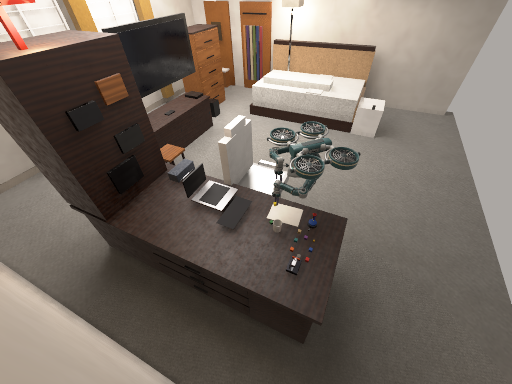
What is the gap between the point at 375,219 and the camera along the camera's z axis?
10.113 ft

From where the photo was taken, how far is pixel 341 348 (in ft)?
6.697

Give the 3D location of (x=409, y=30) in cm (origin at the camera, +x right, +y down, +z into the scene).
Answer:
(302.8, -318.5, 455.3)

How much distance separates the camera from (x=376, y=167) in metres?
3.889

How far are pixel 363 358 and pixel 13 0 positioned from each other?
349.0 centimetres

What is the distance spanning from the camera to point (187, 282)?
2.386m

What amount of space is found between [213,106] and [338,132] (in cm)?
279.1

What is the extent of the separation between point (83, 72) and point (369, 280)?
316.8cm

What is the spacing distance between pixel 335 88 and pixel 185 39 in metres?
2.982

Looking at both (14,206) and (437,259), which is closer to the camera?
(437,259)

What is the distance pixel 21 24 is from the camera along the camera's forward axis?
3.298m

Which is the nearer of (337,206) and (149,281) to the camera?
(149,281)

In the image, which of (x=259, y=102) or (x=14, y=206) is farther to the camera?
(x=259, y=102)

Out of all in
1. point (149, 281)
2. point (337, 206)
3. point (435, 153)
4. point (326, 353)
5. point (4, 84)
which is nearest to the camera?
point (4, 84)

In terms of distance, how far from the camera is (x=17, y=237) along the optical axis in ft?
9.889

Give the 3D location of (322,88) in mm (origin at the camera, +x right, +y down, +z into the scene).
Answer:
(1338, -2082, 4644)

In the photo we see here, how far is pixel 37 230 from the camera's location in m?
3.090

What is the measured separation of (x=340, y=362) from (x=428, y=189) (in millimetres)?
2829

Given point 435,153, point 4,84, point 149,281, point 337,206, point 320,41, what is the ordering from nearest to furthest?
point 4,84 → point 149,281 → point 337,206 → point 435,153 → point 320,41

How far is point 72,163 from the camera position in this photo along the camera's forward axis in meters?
1.771

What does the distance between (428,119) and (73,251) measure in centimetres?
683.7

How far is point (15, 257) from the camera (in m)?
2.797

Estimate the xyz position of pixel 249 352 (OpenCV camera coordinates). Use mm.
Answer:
(-57, 1416, 2037)
